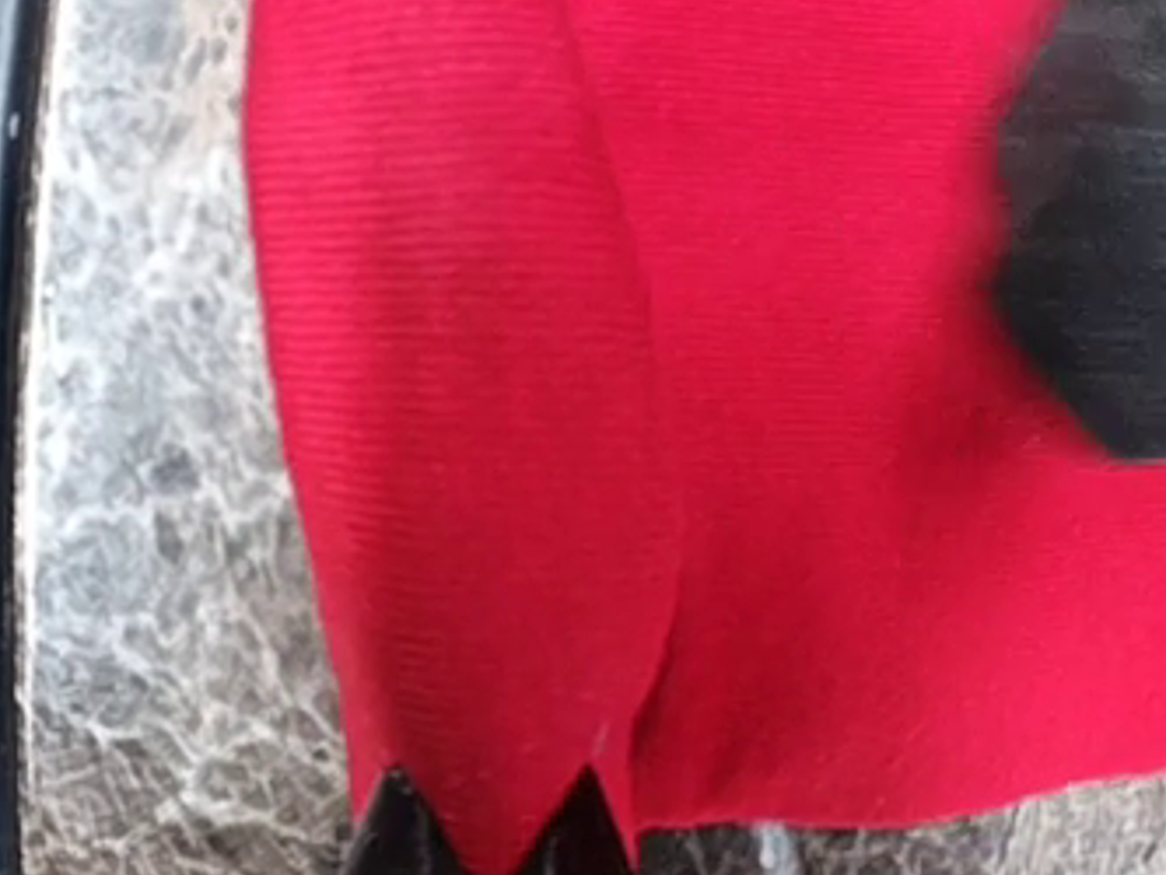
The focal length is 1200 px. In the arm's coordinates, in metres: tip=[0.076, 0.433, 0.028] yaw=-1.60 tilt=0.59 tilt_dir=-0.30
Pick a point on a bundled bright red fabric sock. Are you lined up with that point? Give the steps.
Bundled bright red fabric sock: pixel (698, 498)
Spot straight below the gripper: (451, 753)
Error right in the picture ≈ 0.018 m
Error up in the picture ≈ 0.023 m
Picture right, in the arm's axes = (cos(yaw), sin(yaw)) = (cos(-1.60), sin(-1.60)) = (-0.029, -1.000)
Picture up, in the arm's axes = (-sin(yaw), cos(yaw)) = (1.000, -0.029)
Move = error right * picture right + error up * picture up = 0.018 * (-0.029, -1.000) + 0.023 * (1.000, -0.029) = (0.022, -0.019) m
New position = tip + move = (0.076, 0.433) + (0.022, -0.019) = (0.098, 0.414) m
Length of the move = sqrt(0.022^2 + (-0.019)^2) = 0.029 m
Lined up (within 0.02 m)? 0.029 >= 0.02, so no
